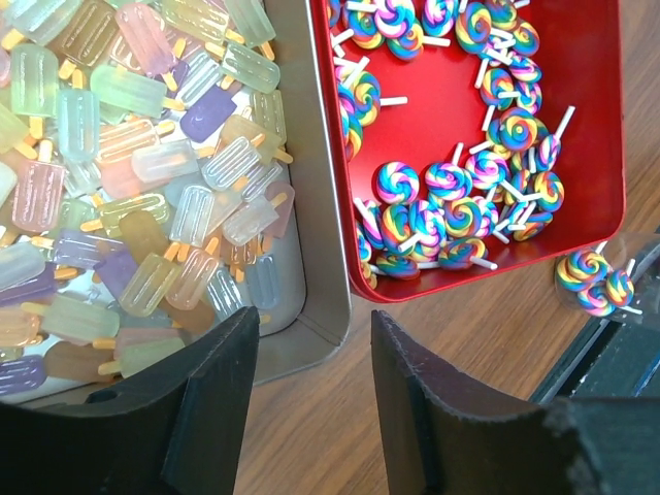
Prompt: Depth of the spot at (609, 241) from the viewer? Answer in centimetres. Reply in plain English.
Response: The camera sees the spot at (609, 241) at a depth of 32.5 cm.

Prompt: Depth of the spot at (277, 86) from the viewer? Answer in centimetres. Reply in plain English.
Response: The camera sees the spot at (277, 86) at a depth of 19.6 cm.

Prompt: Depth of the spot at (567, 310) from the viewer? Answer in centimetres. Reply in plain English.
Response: The camera sees the spot at (567, 310) at a depth of 31.2 cm.

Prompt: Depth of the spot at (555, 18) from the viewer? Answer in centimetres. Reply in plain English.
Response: The camera sees the spot at (555, 18) at a depth of 24.9 cm.

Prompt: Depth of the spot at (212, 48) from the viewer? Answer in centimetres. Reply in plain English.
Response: The camera sees the spot at (212, 48) at a depth of 17.9 cm.

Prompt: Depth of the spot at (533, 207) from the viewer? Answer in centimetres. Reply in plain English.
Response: The camera sees the spot at (533, 207) at a depth of 25.9 cm.

